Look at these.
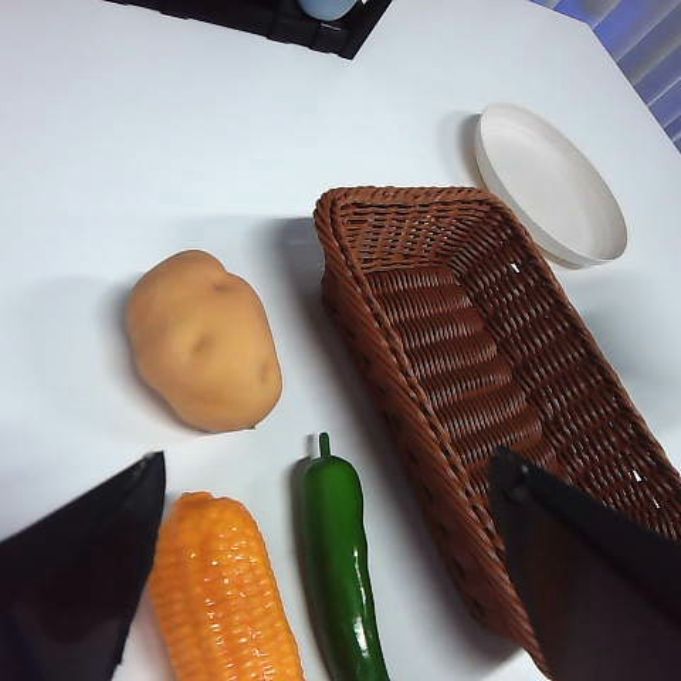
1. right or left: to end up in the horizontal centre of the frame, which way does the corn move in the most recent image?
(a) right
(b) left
a
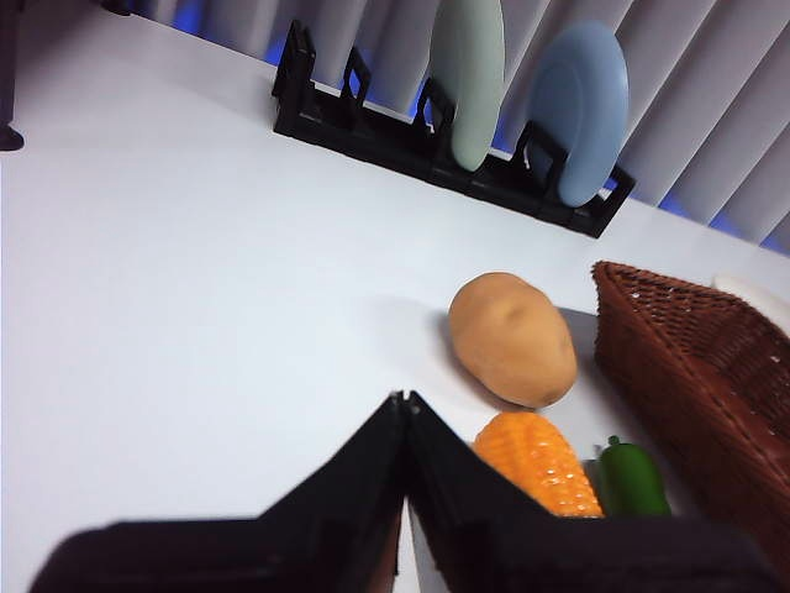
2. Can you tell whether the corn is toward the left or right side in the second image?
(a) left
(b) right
b
